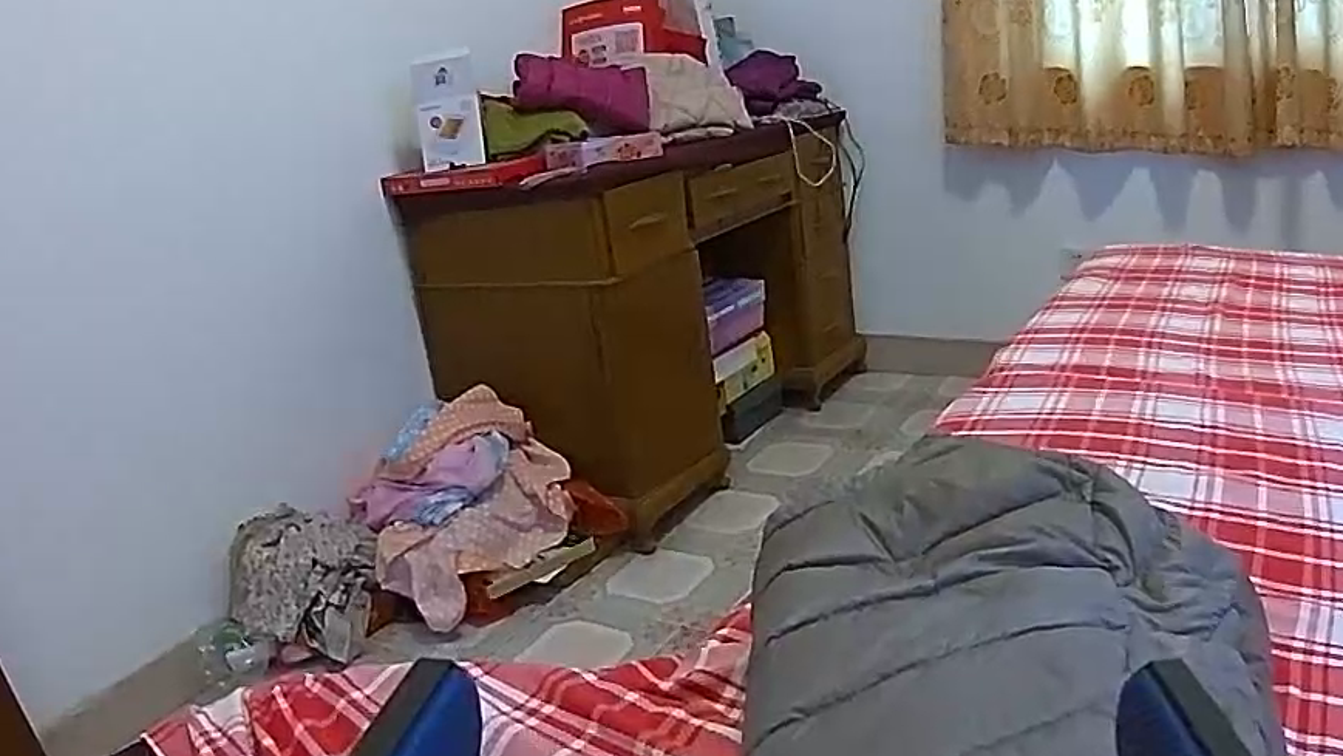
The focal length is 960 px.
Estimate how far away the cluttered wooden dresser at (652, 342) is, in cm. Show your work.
True size ≈ 69.0 cm
Endpoints: (617, 163), (684, 500)
Apparent size = sqrt((684 - 617)^2 + (500 - 163)^2) = 344 px
Depth = focal length * true size / apparent size = 960 * 69.0 / 344 = 192.6 cm
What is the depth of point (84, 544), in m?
1.349
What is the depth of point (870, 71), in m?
2.464
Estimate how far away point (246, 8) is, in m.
1.520
